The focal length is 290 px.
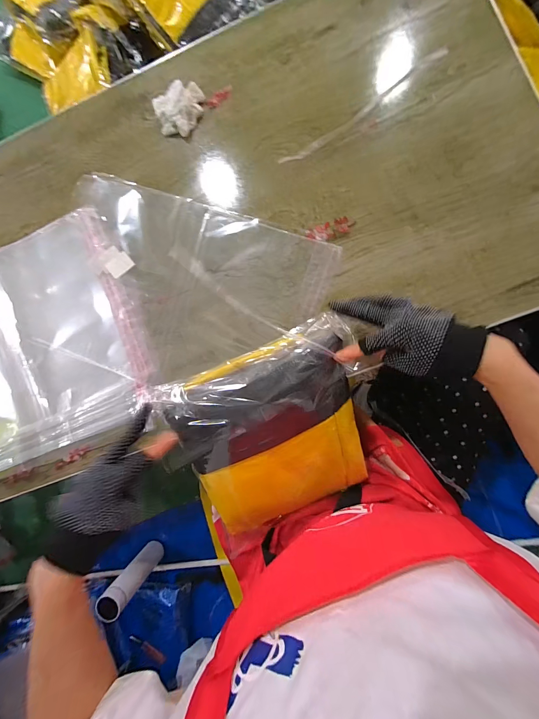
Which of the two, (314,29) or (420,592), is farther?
(314,29)

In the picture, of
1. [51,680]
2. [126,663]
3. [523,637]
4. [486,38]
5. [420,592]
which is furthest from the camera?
[126,663]

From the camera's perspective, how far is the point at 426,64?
43.0 cm

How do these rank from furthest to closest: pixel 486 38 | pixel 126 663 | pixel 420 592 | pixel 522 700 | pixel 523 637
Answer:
pixel 126 663 → pixel 486 38 → pixel 420 592 → pixel 523 637 → pixel 522 700

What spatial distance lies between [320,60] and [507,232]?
38.5 cm

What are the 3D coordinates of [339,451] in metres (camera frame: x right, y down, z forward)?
(0.099, 0.130, 0.407)

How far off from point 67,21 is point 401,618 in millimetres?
1487

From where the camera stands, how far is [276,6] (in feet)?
1.515

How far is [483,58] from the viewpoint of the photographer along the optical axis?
0.413m

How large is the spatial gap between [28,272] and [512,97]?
79.2 cm

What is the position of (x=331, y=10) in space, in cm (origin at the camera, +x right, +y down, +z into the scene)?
(9.5, -53.7, 44.4)

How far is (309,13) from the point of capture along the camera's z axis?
17.65 inches

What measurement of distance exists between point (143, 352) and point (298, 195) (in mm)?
346

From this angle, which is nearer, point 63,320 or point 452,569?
point 452,569

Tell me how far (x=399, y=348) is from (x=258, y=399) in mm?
169

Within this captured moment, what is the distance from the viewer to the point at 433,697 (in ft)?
0.525

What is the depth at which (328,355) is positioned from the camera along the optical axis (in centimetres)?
35.8

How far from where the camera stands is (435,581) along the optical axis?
22.2cm

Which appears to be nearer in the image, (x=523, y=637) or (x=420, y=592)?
(x=523, y=637)

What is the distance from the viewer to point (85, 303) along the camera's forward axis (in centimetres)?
47.5

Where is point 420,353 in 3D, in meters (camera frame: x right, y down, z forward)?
(0.160, -0.006, 0.306)

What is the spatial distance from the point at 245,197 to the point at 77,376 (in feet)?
1.310

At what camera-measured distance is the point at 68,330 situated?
0.476 metres
